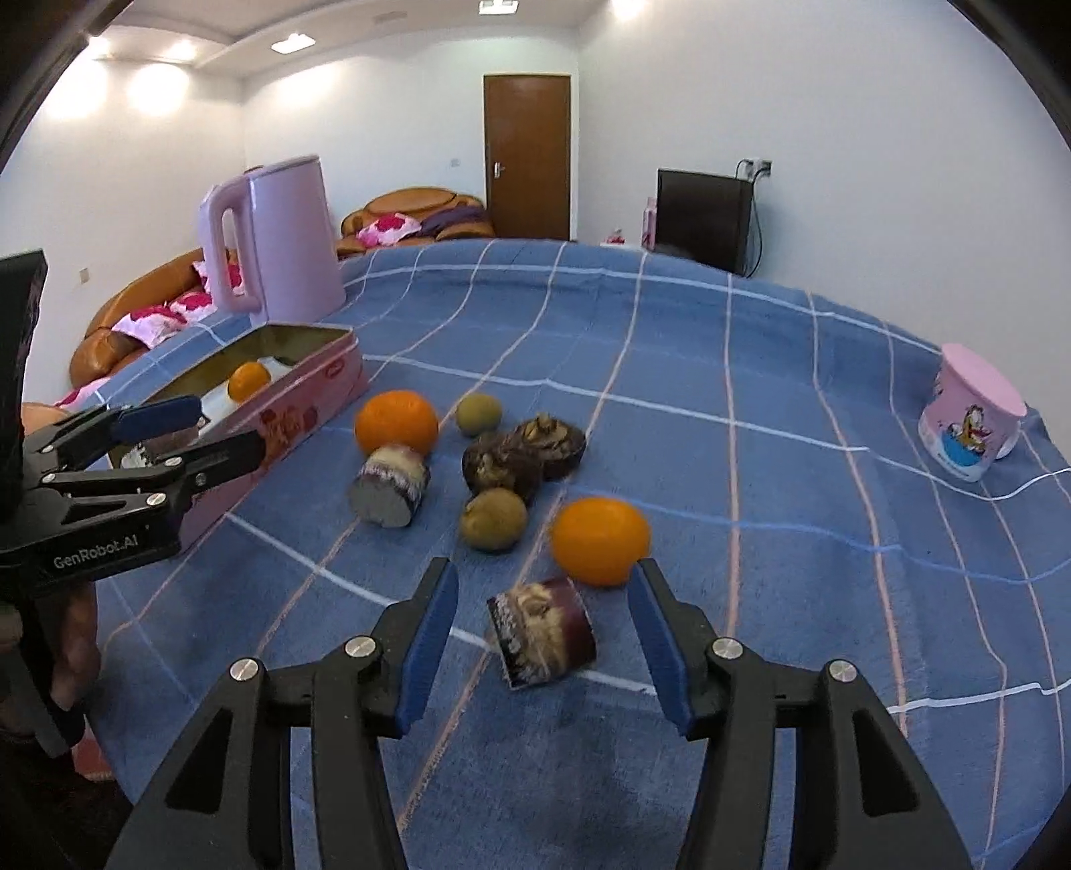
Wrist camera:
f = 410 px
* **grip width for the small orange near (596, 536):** 39 mm.
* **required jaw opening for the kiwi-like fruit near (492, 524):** 27 mm.
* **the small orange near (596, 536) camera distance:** 151 mm.
